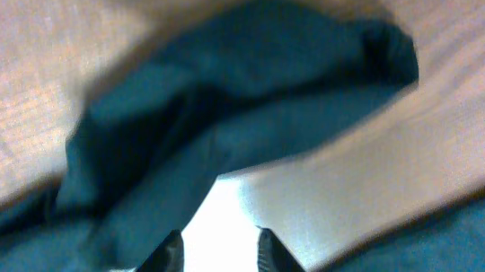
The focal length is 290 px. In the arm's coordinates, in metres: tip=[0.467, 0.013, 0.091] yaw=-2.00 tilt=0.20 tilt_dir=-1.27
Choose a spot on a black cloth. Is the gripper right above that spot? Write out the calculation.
Black cloth: at (273, 75)
Where the gripper would land: (200, 160)
Gap right in the picture ≈ 0.046 m
Gap up in the picture ≈ 0.049 m
Picture right, in the arm's axes = (cos(yaw), sin(yaw)) = (cos(-2.00), sin(-2.00)) = (-0.416, -0.909)
Picture up, in the arm's axes = (-sin(yaw), cos(yaw)) = (0.909, -0.416)
Move = gap right · picture right + gap up · picture up = 0.046 · (-0.416, -0.909) + 0.049 · (0.909, -0.416) = (0.025, -0.062) m
New position = tip + move = (0.467, 0.013) + (0.025, -0.062) = (0.492, -0.049) m
Distance to move = √(0.025² + (-0.062)²) = 0.067 m
Lined up (within 0.02 m)? 0.067 ≥ 0.02, so no
